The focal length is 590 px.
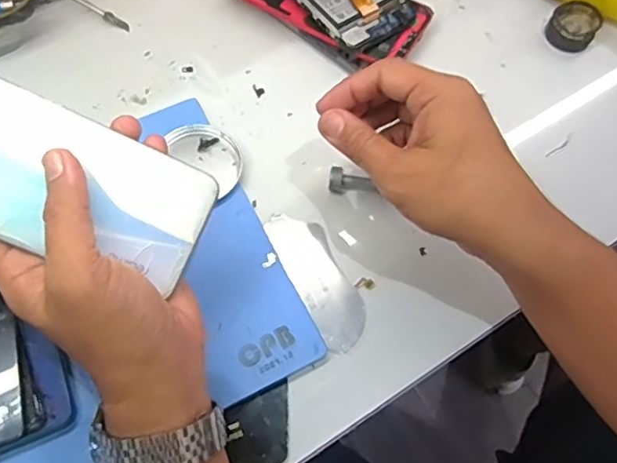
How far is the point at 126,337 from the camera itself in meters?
0.277

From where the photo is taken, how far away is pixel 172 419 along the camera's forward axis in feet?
0.963

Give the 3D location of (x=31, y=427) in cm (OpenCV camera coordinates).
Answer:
(-16.0, 11.2, 34.5)

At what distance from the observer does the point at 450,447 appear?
110.3 centimetres

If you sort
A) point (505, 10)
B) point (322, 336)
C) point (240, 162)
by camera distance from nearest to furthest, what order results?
point (322, 336), point (240, 162), point (505, 10)

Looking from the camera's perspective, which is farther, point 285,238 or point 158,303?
point 285,238

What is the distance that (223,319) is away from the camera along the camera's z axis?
1.259 feet

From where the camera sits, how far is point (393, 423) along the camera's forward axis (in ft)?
3.651

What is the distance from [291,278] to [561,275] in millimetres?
169

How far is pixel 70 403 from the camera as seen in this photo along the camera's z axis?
1.166ft

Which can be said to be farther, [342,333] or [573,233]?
[342,333]

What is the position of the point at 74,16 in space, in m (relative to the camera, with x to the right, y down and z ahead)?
(-0.197, -0.180, 0.478)

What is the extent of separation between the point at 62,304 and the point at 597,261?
275 mm

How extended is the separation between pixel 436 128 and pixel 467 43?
0.756 feet

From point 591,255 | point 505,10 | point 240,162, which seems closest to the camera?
point 591,255

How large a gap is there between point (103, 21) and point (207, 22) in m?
0.086

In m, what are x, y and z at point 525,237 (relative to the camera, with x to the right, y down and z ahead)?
(0.113, 0.003, 0.312)

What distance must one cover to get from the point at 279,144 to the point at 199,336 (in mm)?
180

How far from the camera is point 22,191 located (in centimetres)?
29.1

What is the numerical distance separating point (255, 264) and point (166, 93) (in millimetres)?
163

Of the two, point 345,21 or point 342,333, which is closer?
point 342,333

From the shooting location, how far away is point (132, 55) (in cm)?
47.2

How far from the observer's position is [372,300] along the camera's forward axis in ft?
1.322
